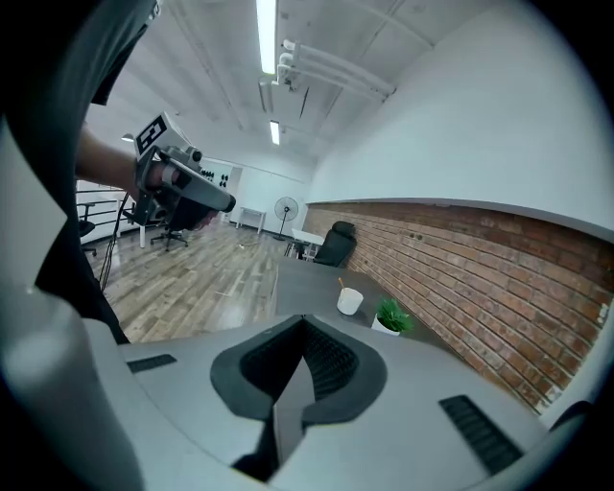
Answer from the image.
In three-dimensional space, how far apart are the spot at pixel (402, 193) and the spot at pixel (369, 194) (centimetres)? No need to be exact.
Roughly 41 cm.
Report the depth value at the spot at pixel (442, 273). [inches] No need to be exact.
The camera is 24 in from the spot at pixel (442, 273).
